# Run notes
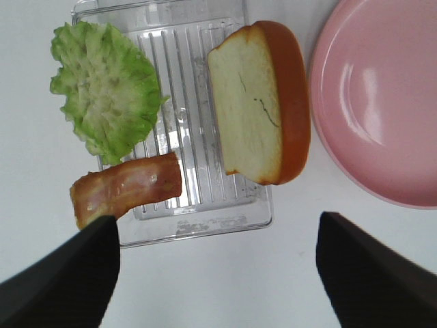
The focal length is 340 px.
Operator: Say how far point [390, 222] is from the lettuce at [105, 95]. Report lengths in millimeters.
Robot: 283mm
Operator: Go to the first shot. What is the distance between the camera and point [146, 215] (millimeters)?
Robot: 319mm
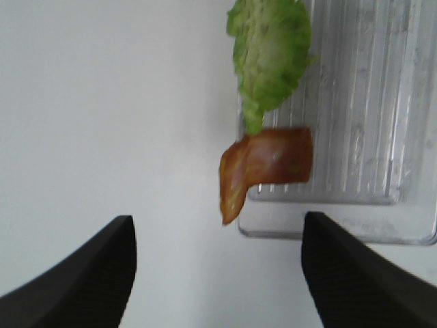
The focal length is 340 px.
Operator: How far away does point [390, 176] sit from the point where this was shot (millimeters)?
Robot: 263mm
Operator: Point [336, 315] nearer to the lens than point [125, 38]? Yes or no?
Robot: yes
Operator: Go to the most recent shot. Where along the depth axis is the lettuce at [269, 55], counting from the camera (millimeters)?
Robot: 242mm
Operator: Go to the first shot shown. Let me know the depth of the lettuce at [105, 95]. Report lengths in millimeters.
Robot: 280mm
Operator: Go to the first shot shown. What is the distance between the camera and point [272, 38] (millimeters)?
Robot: 181mm
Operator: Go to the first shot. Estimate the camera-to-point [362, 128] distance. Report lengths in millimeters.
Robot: 309mm
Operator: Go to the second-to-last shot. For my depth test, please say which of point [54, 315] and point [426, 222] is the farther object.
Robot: point [426, 222]
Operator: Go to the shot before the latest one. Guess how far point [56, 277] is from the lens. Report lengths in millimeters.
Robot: 79mm
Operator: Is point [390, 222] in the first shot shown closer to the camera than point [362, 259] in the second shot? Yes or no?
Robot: no
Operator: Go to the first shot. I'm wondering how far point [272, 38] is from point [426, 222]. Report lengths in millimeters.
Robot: 254mm
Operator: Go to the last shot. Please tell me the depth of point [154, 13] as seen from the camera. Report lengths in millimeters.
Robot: 257mm
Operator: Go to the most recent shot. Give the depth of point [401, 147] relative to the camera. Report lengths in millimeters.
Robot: 258mm
